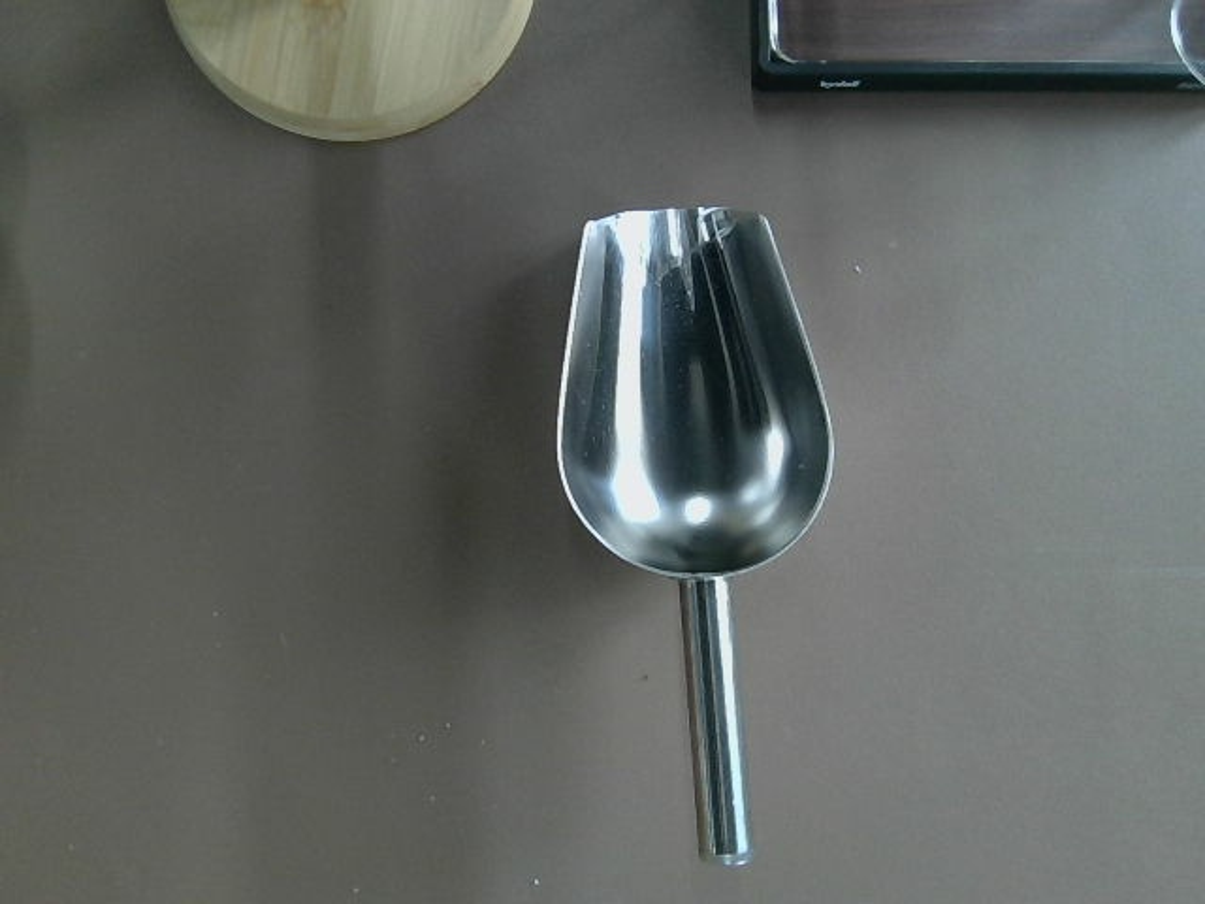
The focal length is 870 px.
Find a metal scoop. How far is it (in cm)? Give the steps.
Location: (695, 417)
Edges: (695, 208), (695, 805)
Size in the image = 805 - 208 = 597 px
Actual size ~ 21.7 cm
Distance from the camera = focal length * actual size / size in the image = 870 * 21.7 / 597 = 31.6 cm
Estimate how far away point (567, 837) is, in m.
0.341
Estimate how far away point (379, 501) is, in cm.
34.4
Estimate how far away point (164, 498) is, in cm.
34.3
